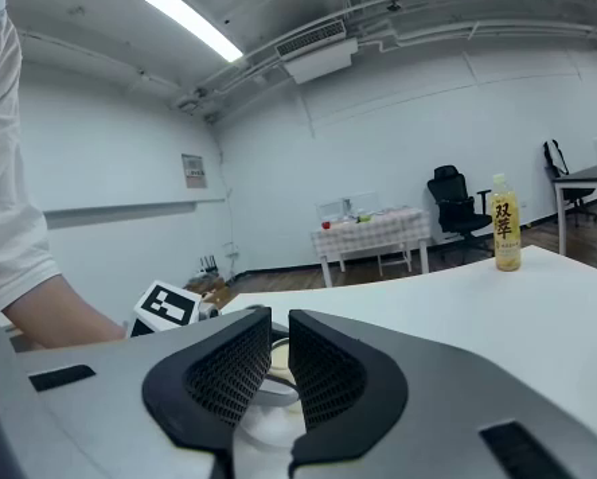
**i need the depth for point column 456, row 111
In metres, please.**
2.03 metres

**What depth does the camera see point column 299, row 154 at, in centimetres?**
283 centimetres

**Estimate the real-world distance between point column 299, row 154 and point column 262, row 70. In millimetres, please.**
1307 millimetres

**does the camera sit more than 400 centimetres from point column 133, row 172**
no

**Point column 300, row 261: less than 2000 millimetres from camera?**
no

